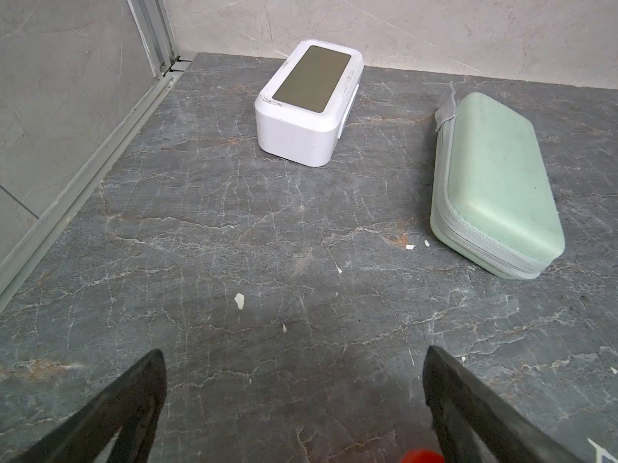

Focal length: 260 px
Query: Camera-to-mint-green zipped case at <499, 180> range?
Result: About 17.9 centimeters from the camera.
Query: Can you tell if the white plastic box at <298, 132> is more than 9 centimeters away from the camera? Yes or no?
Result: yes
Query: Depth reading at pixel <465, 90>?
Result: Roughly 33.5 centimeters.
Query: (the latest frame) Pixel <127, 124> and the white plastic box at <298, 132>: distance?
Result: That's roughly 26.5 centimeters.
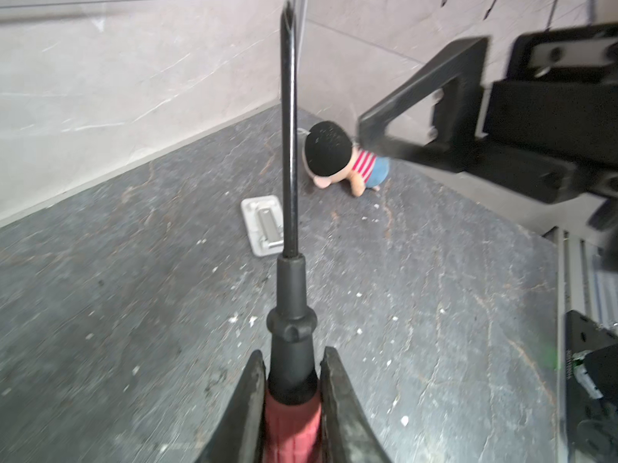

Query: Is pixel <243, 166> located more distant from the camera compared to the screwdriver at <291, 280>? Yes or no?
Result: yes
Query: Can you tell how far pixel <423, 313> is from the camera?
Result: Its depth is about 39.1 centimeters.
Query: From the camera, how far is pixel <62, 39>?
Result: 32.9 centimeters, roughly.
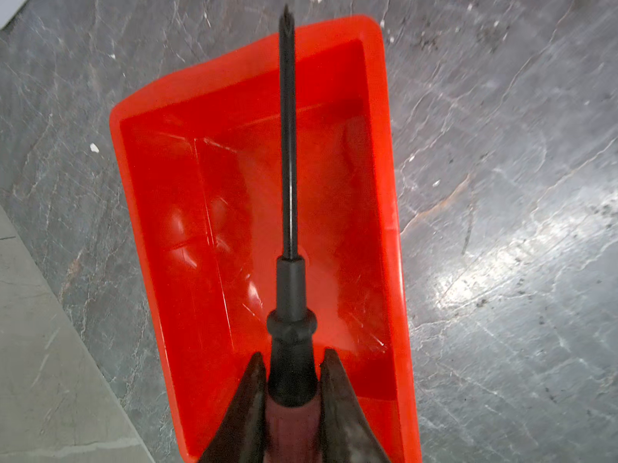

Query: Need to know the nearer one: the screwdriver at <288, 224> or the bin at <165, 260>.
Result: The screwdriver is closer.
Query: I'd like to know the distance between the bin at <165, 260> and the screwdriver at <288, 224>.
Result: That's roughly 10.6 centimeters.
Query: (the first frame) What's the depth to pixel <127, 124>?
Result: 32.9 centimeters.
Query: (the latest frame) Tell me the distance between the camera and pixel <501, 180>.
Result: Its depth is about 13.9 centimeters.
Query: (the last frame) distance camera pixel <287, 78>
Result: 6.6 centimeters, roughly.
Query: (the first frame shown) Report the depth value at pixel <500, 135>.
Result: Somewhere near 21.3 centimeters.
